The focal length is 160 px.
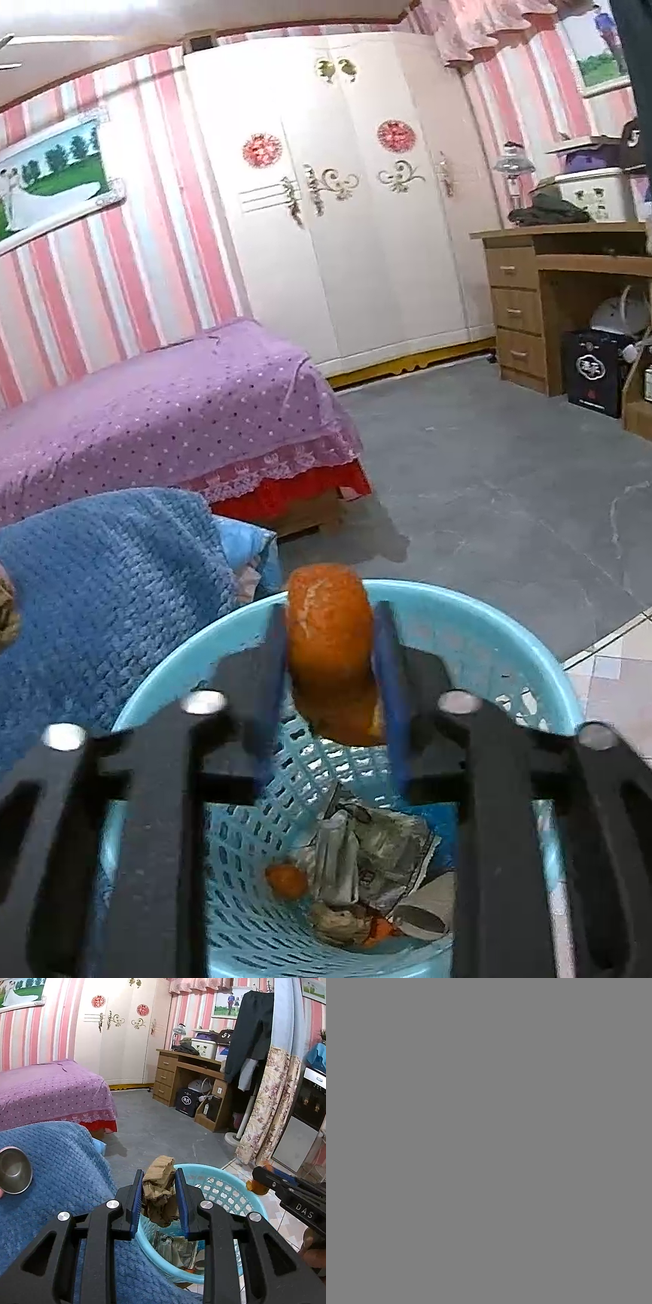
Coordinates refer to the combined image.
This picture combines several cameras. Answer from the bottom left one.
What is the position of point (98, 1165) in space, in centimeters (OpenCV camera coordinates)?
(-16.1, 6.1, 38.2)

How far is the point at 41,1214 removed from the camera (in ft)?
0.555

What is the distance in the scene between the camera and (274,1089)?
85.1cm

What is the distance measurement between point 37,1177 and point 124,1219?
251 mm

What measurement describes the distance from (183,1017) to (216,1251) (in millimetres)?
2883

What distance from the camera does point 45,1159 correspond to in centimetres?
25.6

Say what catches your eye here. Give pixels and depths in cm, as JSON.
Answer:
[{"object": "blue knitted blanket", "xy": [62, 1177], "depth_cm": 23.5}, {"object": "crumpled brown paper wad", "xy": [160, 1193], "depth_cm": 10.6}, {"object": "light blue perforated plastic basket", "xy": [232, 1190], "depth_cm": 32.5}]

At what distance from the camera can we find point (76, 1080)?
84.5cm

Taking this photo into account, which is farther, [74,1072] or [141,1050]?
[141,1050]

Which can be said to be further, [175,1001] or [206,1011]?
[175,1001]

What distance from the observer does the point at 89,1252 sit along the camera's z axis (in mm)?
45

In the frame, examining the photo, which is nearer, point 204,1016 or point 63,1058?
point 204,1016

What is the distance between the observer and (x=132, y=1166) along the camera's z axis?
40.38 inches

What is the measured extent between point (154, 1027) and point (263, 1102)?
2.224m

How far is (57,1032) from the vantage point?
173.4 centimetres

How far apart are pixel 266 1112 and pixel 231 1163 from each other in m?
0.497

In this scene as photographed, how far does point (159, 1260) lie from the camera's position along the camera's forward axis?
160mm

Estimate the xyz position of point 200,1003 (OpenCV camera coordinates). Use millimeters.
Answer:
(582, -2077, 1755)
